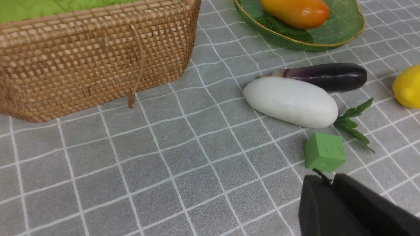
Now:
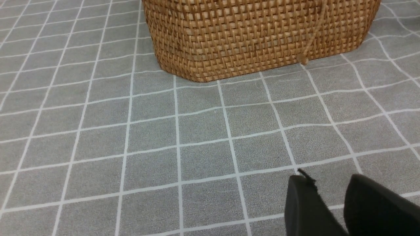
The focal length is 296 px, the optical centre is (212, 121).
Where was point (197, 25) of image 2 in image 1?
[24, 81]
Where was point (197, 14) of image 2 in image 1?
[23, 74]
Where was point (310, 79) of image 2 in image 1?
[143, 110]
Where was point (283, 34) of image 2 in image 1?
[112, 77]
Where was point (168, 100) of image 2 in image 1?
[6, 146]
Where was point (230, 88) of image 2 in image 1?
[70, 127]
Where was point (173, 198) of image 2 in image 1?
out of view
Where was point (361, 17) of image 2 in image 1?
[177, 58]
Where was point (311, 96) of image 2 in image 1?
[143, 127]
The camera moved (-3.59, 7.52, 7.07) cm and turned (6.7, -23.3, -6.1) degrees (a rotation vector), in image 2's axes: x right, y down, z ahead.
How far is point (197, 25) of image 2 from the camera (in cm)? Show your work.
Match in image 1: (24, 81)
Lens distortion: small
Without the rotation = (24, 81) rotated by (-6.7, 23.3, 6.1) degrees = (168, 109)
Disparity in y = 109 - 25 = 84 px
Pixels from centre = 109 - 121 = -12 px
Depth = (focal length * move down - pixels from centre * move ahead) / disparity = (296 * 7.52 - (-12) * 7.07) / 84 = (2225.92 - (-84.84)) / 84 = 2310.76 / 84 = 27.5 cm
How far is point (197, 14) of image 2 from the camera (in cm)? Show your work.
Match in image 1: (23, 74)
Lens distortion: small
Without the rotation = (23, 74) rotated by (-6.7, 23.3, 6.1) degrees = (168, 103)
Disparity in y = 103 - 14 = 89 px
Pixels from centre = 103 - 121 = -18 px
Depth = (focal length * move down - pixels from centre * move ahead) / disparity = (296 * 7.52 - (-18) * 7.07) / 89 = (2225.92 - (-127.26)) / 89 = 2353.18 / 89 = 26.4 cm
